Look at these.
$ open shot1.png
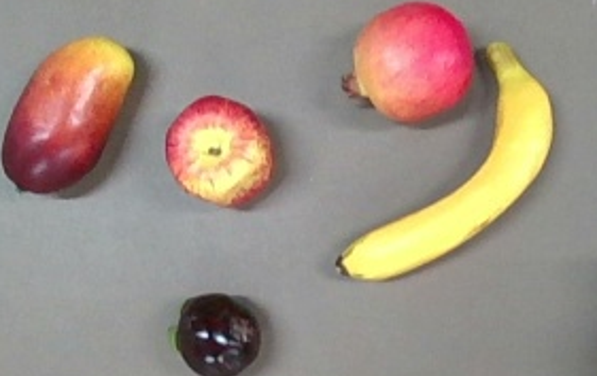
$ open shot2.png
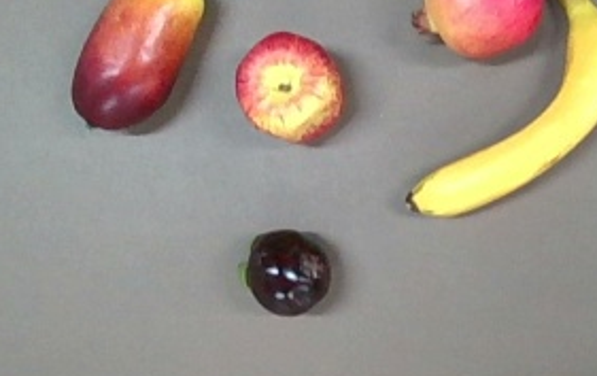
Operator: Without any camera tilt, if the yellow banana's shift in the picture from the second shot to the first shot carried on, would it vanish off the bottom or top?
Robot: bottom
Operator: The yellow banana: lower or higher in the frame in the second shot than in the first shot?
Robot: higher
